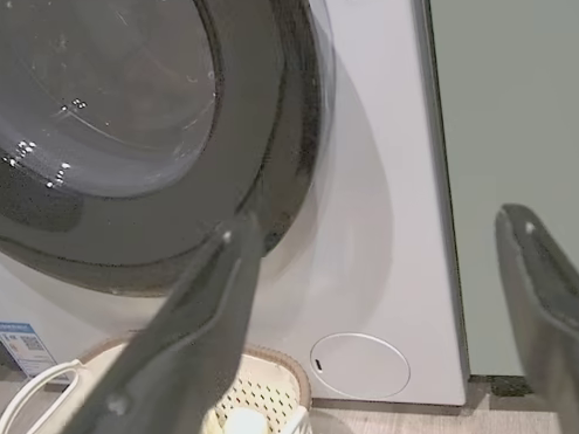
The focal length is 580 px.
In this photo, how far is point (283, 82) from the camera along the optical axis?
0.42m

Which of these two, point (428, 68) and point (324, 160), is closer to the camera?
point (428, 68)

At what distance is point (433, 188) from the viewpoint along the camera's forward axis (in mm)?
482

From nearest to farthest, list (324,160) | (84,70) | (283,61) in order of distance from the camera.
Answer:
(283,61)
(324,160)
(84,70)

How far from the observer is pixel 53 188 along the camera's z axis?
23.86 inches

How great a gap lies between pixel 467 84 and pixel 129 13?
29.5 centimetres

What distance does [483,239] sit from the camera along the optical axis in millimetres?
500

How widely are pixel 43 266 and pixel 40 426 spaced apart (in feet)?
0.55

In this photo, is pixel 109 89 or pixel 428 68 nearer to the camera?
pixel 428 68

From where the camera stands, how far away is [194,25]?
483mm

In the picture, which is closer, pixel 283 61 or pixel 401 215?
pixel 283 61

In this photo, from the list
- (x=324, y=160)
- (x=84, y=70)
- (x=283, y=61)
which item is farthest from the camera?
(x=84, y=70)

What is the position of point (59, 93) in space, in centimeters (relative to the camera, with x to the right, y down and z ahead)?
(-22.3, -12.2, 58.5)

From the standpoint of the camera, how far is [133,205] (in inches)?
22.60

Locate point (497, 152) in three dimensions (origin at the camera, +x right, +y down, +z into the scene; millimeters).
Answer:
(167, -51, 444)

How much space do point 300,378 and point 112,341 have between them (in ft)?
0.81

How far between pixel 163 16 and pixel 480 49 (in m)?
0.27

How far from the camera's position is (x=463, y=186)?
0.47m

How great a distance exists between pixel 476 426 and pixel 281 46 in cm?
49.2

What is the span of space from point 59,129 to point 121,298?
205mm

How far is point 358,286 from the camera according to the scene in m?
0.58

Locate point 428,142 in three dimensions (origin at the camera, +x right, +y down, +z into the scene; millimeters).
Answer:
(113, -61, 457)

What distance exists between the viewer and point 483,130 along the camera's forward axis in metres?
0.43
